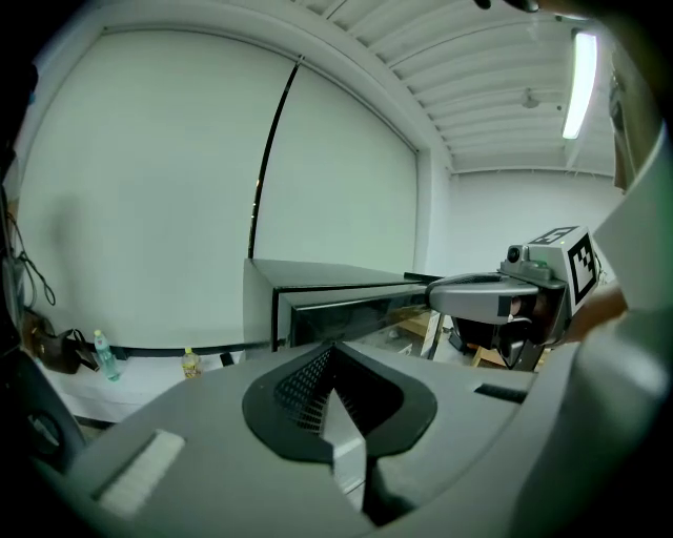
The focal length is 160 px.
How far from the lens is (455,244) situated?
2142 mm

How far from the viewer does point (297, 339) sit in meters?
0.11

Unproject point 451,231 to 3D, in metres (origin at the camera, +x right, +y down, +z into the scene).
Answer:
(1.893, -0.554, 2.188)

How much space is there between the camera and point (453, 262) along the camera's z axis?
2.16m

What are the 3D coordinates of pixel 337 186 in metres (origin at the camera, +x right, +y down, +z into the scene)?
(0.021, -0.574, 1.071)

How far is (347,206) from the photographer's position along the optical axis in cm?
114.8

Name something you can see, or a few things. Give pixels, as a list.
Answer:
- fridge (337,290)

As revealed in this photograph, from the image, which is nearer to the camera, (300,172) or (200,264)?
(200,264)

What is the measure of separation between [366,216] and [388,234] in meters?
0.34

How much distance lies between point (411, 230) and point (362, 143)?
1.10m

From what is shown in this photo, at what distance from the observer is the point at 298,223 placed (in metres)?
0.95

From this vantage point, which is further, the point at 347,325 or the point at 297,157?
the point at 297,157

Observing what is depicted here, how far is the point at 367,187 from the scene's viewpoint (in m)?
1.25

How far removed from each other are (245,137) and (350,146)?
31.27 inches

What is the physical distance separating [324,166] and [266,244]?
66.1cm

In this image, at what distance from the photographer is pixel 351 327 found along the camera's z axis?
128 millimetres

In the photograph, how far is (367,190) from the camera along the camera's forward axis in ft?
4.09

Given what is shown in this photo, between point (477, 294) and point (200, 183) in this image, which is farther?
point (200, 183)
